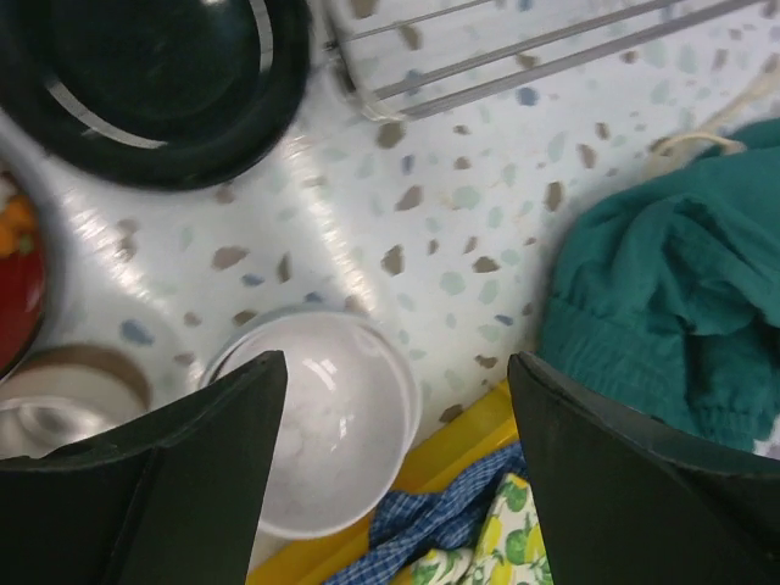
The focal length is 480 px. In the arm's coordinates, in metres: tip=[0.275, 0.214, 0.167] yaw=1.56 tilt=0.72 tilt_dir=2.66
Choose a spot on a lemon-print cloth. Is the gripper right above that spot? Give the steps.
Lemon-print cloth: pixel (510, 557)
Where the gripper would land: (302, 270)
Error right in the picture ≈ 0.105 m
Error up in the picture ≈ -0.177 m
Picture right, in the arm's axes = (cos(yaw), sin(yaw)) = (cos(1.56), sin(1.56)) = (0.011, 1.000)
Picture up, in the arm's axes = (-sin(yaw), cos(yaw)) = (-1.000, 0.011)
Move = error right * picture right + error up * picture up = 0.105 * (0.011, 1.000) + (-0.177) * (-1.000, 0.011) = (0.178, 0.103) m
New position = tip + move = (0.275, 0.214) + (0.178, 0.103) = (0.453, 0.317) m
Length of the move = sqrt(0.178^2 + 0.103^2) = 0.206 m
Lined up (within 0.02 m)? 0.206 >= 0.02, so no
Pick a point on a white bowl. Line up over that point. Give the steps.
White bowl: pixel (350, 419)
Where the gripper would land: (302, 270)
Error right in the picture ≈ 0.019 m
Error up in the picture ≈ -0.089 m
Picture right, in the arm's axes = (cos(yaw), sin(yaw)) = (cos(1.56), sin(1.56)) = (0.011, 1.000)
Picture up, in the arm's axes = (-sin(yaw), cos(yaw)) = (-1.000, 0.011)
Move = error right * picture right + error up * picture up = 0.019 * (0.011, 1.000) + (-0.089) * (-1.000, 0.011) = (0.089, 0.018) m
New position = tip + move = (0.275, 0.214) + (0.089, 0.018) = (0.364, 0.232) m
Length of the move = sqrt(0.089^2 + 0.018^2) = 0.091 m
Already lined up (within 0.02 m)? 0.091 >= 0.02, so no
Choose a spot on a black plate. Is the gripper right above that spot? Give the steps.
Black plate: pixel (163, 94)
Where the gripper would land: (302, 270)
Error right in the picture ≈ -0.066 m
Error up in the picture ≈ 0.095 m
Picture right, in the arm's axes = (cos(yaw), sin(yaw)) = (cos(1.56), sin(1.56)) = (0.011, 1.000)
Picture up, in the arm's axes = (-sin(yaw), cos(yaw)) = (-1.000, 0.011)
Move = error right * picture right + error up * picture up = -0.066 * (0.011, 1.000) + 0.095 * (-1.000, 0.011) = (-0.096, -0.065) m
New position = tip + move = (0.275, 0.214) + (-0.096, -0.065) = (0.179, 0.149) m
Length of the move = sqrt((-0.096)^2 + (-0.065)^2) = 0.116 m
Lined up (within 0.02 m)? 0.116 >= 0.02, so no
